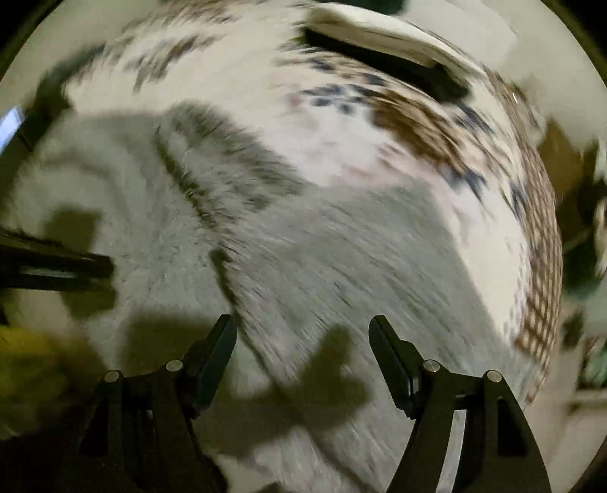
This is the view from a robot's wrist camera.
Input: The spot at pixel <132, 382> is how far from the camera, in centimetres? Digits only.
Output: 5.6
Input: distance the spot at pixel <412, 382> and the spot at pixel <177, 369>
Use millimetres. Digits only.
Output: 78
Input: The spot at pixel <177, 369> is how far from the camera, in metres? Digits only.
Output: 0.064
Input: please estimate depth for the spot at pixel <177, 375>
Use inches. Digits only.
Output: 2.4
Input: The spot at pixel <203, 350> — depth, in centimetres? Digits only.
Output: 7.7
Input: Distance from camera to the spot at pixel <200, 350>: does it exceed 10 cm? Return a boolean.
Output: false
